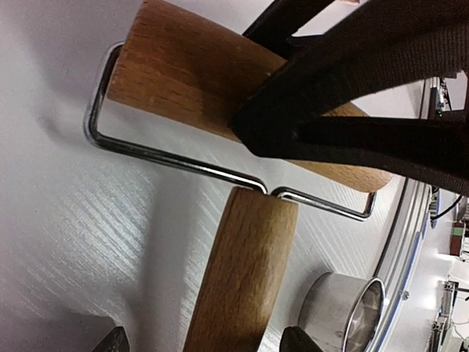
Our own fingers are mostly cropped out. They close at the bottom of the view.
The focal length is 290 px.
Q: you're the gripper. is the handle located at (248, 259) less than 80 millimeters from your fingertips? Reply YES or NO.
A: YES.
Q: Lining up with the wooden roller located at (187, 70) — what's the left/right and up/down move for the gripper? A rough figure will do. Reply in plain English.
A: The planar move that aligns the end effector with the wooden roller located at (187, 70) is 6 millimeters to the left and 87 millimeters up.
